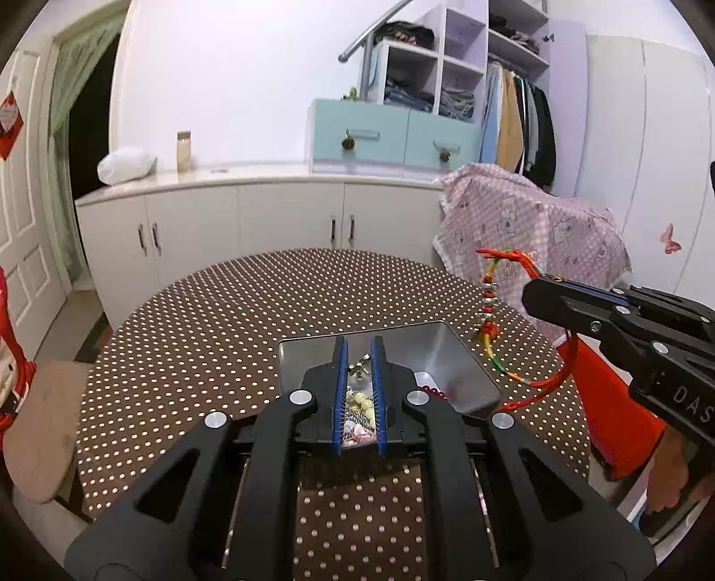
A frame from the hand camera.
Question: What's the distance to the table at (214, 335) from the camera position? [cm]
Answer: Approx. 27.1 centimetres

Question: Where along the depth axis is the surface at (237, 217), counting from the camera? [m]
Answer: Approx. 0.888 metres

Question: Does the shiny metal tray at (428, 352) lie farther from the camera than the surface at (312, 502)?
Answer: Yes

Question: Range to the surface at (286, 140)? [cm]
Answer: Approx. 119.7 centimetres

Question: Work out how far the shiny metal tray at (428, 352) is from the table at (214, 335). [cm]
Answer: Approx. 22.5 centimetres

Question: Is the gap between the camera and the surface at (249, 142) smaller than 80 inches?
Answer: Yes

